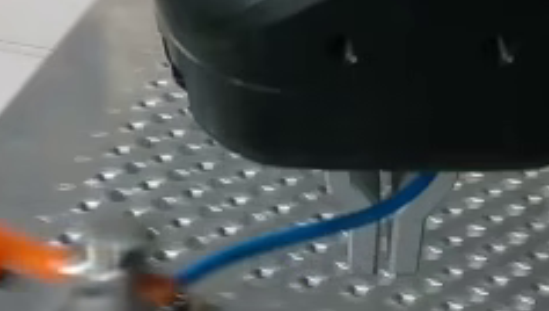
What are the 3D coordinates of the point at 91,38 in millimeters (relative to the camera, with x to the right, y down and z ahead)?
(-102, -65, 414)

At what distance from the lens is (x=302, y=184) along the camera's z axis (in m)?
0.333

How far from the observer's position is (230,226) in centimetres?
30.8

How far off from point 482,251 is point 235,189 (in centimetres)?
11.6

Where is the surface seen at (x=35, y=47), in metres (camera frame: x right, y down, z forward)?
(-0.520, -0.233, 1.628)

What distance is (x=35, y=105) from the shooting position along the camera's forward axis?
360 millimetres

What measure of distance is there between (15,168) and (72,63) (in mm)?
88

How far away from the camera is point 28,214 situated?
303mm

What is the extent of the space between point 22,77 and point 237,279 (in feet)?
4.629

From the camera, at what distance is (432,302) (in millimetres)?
283

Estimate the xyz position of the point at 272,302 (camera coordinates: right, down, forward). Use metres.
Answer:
(-0.001, 0.058, 0.276)

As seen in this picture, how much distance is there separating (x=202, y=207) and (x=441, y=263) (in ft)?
0.355

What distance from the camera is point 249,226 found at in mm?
308

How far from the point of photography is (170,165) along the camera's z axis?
0.334 m

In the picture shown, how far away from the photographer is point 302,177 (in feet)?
1.106

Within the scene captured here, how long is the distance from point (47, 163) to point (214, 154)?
75mm

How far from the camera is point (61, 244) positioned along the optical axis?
29.0 centimetres
